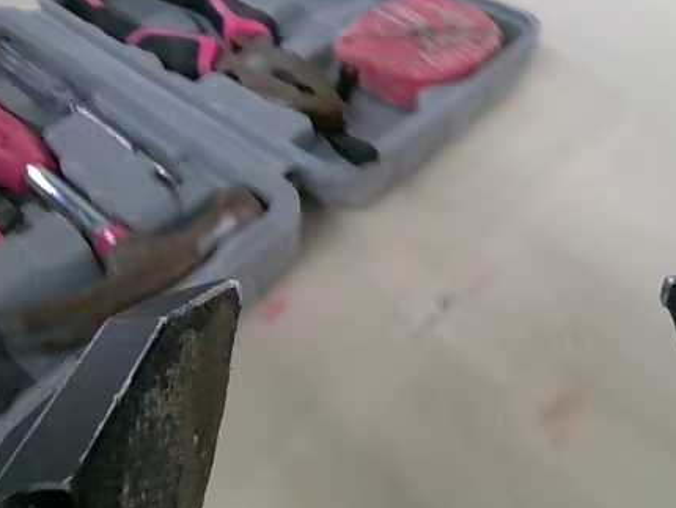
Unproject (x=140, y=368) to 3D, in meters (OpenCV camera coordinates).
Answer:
(-0.021, 0.012, 0.067)

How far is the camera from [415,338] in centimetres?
16.8

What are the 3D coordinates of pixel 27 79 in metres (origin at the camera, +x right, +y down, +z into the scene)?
(-0.122, -0.069, 0.253)

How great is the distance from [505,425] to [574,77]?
0.152 m

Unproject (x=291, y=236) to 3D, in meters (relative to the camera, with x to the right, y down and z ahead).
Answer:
(-0.013, -0.005, 0.180)

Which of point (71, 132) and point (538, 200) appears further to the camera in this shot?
point (71, 132)

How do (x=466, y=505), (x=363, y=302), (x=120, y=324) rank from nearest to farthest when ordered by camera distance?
(x=120, y=324) < (x=466, y=505) < (x=363, y=302)

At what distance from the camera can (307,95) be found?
0.222 m

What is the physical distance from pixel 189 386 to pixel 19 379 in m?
0.109

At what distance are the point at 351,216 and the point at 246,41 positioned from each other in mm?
96

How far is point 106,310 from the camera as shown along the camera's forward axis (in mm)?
167

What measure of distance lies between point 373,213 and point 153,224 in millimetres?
68

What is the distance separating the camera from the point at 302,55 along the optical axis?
243mm

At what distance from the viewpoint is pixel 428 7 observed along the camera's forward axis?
9.64 inches

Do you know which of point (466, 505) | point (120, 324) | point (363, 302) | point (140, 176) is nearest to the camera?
point (120, 324)

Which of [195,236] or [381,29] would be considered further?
[381,29]

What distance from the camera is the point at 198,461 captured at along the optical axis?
8.1 cm

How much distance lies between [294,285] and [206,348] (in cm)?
9.7

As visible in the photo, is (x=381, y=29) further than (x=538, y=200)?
Yes

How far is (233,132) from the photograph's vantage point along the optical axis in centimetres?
20.7

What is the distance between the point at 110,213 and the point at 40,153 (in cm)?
4.3

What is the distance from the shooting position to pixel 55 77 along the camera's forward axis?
249 millimetres

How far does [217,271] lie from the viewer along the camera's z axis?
0.556 feet
